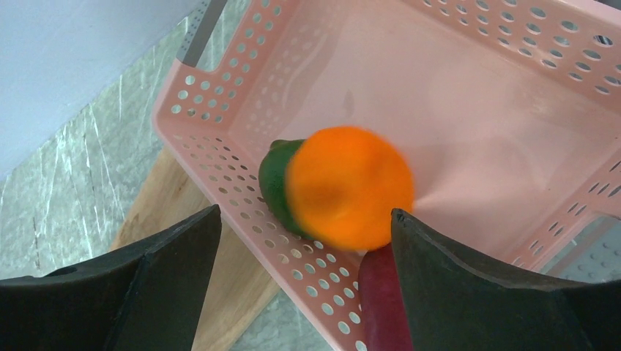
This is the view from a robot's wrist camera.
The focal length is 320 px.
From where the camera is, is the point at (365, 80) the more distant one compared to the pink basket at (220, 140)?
nope
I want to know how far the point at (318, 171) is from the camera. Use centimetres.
19.4 cm
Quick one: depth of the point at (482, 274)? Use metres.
0.072 m
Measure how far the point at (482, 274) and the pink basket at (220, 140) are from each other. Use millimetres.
289 mm
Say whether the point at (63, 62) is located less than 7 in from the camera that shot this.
nope
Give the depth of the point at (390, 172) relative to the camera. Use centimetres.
19.6 cm
